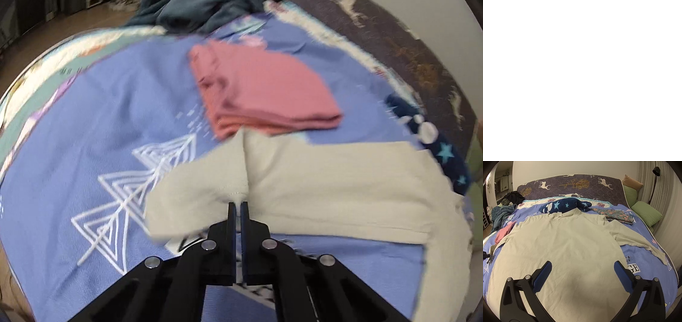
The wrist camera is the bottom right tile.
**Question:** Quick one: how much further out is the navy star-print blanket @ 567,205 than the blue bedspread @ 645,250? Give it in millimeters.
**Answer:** 157

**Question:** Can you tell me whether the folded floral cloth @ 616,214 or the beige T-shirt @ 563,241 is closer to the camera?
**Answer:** beige T-shirt

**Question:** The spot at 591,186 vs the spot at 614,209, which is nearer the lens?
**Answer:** spot at 614,209

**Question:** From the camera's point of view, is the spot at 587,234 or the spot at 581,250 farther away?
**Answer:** spot at 587,234

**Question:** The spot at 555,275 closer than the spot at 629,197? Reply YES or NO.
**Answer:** YES.

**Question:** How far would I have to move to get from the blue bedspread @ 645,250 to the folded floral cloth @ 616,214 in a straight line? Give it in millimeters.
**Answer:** 250

